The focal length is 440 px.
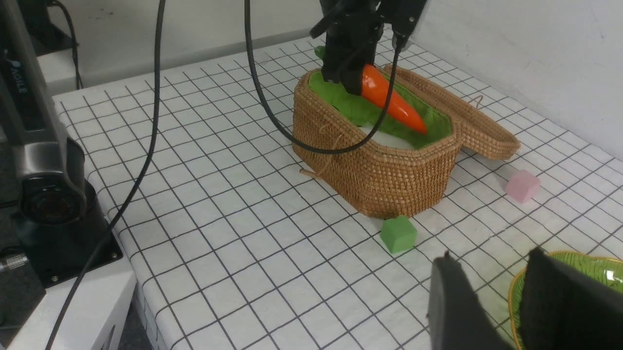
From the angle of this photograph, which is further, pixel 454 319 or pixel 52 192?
pixel 52 192

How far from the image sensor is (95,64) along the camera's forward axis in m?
0.957

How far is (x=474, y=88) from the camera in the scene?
1.000 meters

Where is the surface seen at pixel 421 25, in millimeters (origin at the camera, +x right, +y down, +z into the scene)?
(255, -400, 1123)

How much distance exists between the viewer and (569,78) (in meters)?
0.869

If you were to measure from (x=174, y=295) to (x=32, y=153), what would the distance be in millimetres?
222

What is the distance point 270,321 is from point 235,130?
0.400m

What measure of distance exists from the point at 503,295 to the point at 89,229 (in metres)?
0.522

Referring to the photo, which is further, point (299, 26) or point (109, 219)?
point (299, 26)

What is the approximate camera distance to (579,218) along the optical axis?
0.699m

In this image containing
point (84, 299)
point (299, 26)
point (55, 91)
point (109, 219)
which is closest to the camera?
point (84, 299)

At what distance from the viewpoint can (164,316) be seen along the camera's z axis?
0.521 m

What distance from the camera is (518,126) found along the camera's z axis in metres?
0.890

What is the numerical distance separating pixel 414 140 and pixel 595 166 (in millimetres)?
357

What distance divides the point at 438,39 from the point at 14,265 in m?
0.982

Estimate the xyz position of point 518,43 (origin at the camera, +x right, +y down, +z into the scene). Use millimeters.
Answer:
(412, -292, 929)

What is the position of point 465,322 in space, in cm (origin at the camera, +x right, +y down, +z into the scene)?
(2.7, 2.7, 8.4)

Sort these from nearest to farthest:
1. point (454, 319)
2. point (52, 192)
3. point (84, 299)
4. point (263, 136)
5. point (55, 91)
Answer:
point (454, 319) < point (52, 192) < point (84, 299) < point (263, 136) < point (55, 91)

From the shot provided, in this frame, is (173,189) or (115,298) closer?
(115,298)

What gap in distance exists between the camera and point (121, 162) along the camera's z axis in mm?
718

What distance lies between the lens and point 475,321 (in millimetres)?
84

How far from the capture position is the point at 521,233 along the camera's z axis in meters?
0.667

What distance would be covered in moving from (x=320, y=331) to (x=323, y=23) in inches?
14.11
